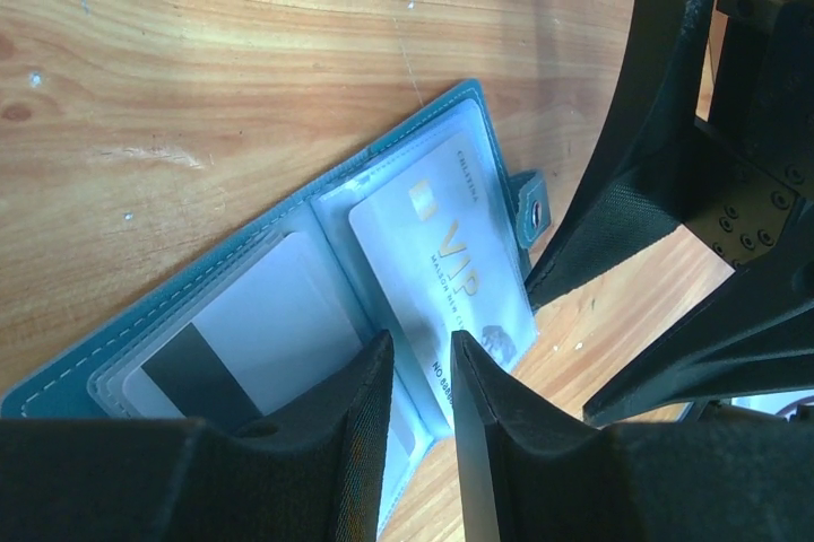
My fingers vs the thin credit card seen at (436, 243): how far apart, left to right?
right: 5 mm

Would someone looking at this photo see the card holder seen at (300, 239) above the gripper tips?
yes

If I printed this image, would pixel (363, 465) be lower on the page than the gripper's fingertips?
yes

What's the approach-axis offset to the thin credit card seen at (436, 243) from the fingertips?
24 mm

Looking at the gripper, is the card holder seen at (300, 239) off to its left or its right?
left

